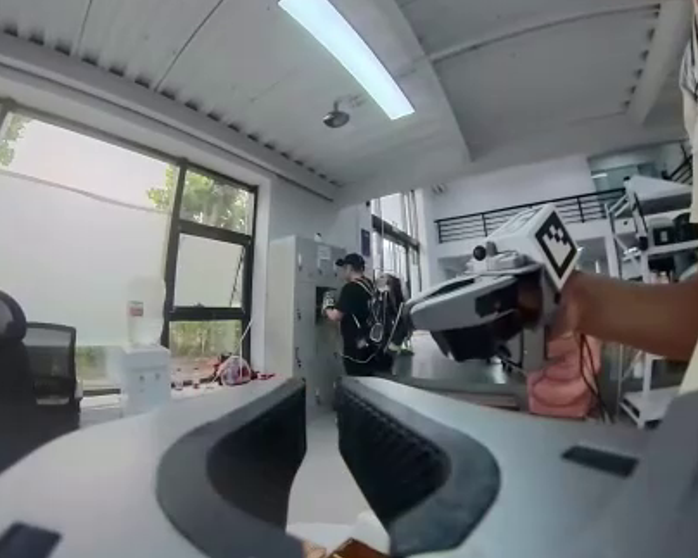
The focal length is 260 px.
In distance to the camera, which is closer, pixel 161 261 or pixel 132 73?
pixel 132 73

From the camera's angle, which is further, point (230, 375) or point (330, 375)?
point (330, 375)

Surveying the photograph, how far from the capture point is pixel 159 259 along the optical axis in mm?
2157

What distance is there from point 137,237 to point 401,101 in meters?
2.628

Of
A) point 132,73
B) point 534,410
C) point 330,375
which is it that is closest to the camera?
point 132,73

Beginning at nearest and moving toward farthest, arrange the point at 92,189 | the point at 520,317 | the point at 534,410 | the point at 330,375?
the point at 520,317
the point at 92,189
the point at 534,410
the point at 330,375

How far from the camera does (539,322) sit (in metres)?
0.221

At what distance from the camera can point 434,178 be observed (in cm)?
315.9

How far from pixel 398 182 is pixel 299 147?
1413mm

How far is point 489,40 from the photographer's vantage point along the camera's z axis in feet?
4.459

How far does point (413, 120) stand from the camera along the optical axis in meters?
2.398

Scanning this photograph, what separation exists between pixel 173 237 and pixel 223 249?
633mm

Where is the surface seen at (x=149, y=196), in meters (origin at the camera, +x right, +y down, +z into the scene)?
(-1.984, -0.796, 2.050)

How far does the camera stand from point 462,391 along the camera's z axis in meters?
2.893

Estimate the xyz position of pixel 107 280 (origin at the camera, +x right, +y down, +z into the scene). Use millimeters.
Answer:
(-2133, 74, 1753)

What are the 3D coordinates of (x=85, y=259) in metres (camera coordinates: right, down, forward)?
(-2.261, -0.100, 1.583)

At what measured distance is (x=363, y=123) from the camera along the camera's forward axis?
2.447 m

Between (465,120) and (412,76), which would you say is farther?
(465,120)

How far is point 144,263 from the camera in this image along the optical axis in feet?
6.670

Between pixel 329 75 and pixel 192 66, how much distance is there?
3.770 feet

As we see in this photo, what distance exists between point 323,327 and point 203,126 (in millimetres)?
2523

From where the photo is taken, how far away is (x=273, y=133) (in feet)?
8.280

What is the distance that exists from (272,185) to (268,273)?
1130 millimetres
